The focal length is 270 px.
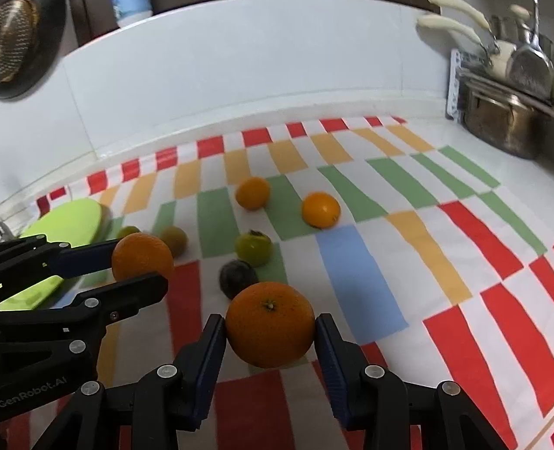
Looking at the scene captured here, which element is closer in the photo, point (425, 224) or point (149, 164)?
point (425, 224)

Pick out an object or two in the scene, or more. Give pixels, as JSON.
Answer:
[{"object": "dark pan", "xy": [14, 33]}]

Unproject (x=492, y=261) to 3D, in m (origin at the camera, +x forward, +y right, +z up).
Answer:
(0.180, 0.193, -0.027)

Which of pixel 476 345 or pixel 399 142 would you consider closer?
pixel 476 345

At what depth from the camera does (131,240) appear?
143 mm

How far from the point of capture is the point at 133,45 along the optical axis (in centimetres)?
29.8

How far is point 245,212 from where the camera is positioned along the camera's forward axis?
0.270m

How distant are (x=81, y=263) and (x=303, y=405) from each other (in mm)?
158

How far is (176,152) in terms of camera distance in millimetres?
403

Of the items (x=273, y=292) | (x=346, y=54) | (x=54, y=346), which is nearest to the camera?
(x=54, y=346)

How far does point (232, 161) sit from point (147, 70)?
21.0 centimetres

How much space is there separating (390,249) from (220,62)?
0.364 m

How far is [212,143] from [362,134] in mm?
242

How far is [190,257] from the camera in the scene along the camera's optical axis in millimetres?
227

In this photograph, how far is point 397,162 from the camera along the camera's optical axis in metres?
0.326

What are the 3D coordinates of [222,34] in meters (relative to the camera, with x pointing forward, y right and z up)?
(0.330, -0.081, 0.297)

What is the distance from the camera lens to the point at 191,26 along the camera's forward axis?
0.309 m

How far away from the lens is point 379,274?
0.190 meters
